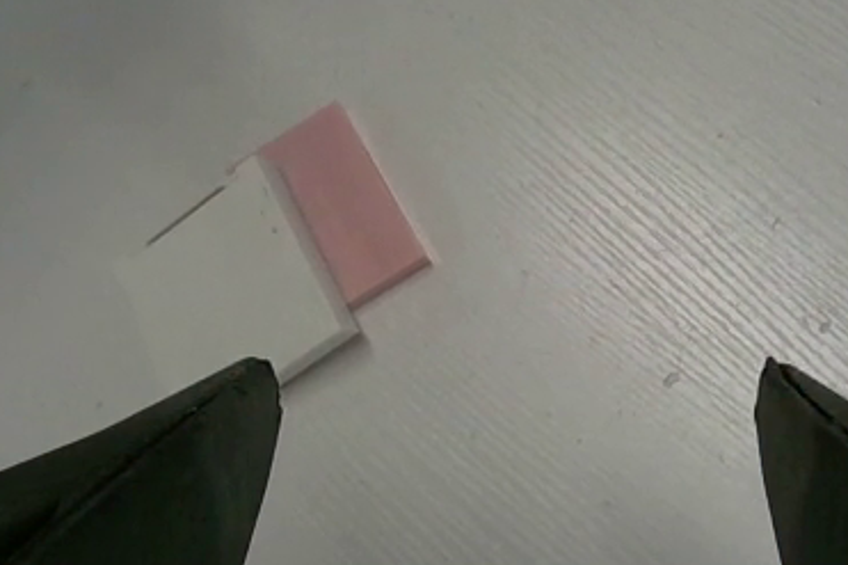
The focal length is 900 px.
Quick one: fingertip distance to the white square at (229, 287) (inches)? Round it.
8

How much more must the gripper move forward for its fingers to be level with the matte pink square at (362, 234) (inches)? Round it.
6

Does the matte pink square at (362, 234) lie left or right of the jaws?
left

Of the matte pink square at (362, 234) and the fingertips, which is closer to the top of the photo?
the matte pink square at (362, 234)

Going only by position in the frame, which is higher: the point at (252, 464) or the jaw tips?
the jaw tips

